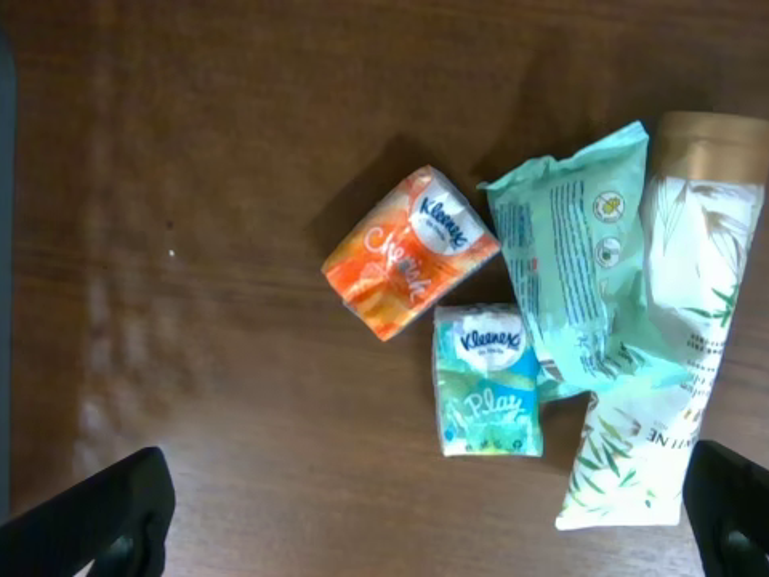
How far does the arm still need to advance before the fingertips are even with the green wipes pouch @ x=486, y=363? Tell me briefly.
About 14.1 centimeters, forward only.
Along the gripper's pointing direction, would the orange packet lie beyond a 30 centimeters advance?
No.
I need to line up with the orange packet. How far sideways? Tell me briefly.
0.5 centimeters to the left.
